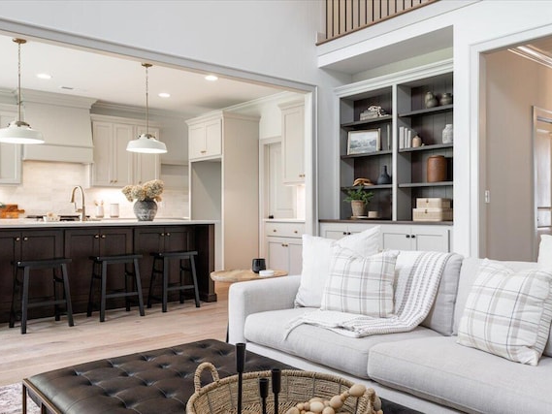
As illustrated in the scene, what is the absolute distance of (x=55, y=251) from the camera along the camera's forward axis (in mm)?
5151

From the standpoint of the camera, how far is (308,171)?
5.67m

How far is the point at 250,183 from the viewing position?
26.8ft

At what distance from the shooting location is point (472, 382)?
1830 mm

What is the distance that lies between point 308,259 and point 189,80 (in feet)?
14.9

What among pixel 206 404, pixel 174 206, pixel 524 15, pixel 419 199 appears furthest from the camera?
pixel 174 206

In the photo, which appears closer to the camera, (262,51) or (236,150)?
(262,51)

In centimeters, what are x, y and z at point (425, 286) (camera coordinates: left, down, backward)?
(-77, 41, -263)

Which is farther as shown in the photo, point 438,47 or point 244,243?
point 244,243

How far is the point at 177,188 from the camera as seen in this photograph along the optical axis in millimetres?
9369

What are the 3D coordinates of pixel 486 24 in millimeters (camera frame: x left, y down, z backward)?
(-1741, -1509, -4223)

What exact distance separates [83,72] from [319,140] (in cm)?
321

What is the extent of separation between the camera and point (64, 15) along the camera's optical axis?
13.0ft

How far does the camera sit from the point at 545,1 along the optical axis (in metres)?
3.84

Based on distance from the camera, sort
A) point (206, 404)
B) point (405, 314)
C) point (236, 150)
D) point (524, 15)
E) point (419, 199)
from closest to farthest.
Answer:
point (206, 404) < point (405, 314) < point (524, 15) < point (419, 199) < point (236, 150)

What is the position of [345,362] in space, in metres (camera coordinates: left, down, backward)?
(-0.31, 0.70, -2.32)

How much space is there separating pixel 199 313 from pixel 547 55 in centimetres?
451

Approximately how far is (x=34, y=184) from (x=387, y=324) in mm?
7051

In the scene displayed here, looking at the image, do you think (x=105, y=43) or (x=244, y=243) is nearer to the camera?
(x=105, y=43)

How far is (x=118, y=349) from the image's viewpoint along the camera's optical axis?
3960mm

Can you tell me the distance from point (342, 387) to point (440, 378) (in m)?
0.50

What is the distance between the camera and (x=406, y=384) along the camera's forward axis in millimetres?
2058

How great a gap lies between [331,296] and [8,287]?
352 cm
